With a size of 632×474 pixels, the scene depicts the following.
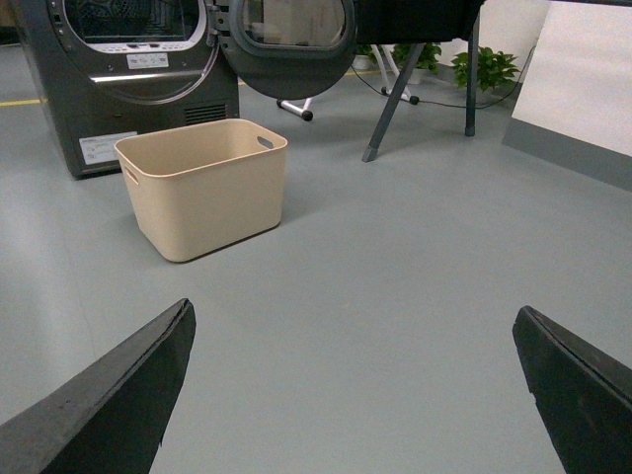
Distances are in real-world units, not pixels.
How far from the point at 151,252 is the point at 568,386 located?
1.029 metres

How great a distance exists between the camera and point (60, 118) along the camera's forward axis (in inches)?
45.38

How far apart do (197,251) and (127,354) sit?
91.6cm

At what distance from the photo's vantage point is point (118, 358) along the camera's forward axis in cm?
7.5

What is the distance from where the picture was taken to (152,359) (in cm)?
7.8

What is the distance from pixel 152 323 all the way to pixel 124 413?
0.021 metres

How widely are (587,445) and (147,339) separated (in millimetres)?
90

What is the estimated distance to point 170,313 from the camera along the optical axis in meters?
0.090

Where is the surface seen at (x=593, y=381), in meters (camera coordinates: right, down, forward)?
(0.053, 0.026, 0.074)

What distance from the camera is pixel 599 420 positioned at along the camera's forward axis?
0.073 m

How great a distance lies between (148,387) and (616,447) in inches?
3.47

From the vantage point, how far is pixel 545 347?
0.087m

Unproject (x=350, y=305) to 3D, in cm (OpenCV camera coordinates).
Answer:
(7.7, 14.0, 87.9)

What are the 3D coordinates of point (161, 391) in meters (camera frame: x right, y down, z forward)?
(-0.033, 0.032, 0.083)

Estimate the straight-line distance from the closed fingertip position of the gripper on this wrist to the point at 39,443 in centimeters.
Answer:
6.7

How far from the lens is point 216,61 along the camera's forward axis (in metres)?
1.309

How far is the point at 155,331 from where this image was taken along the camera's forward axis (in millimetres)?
83

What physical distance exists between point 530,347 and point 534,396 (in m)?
0.013

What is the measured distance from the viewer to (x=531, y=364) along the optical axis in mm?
90
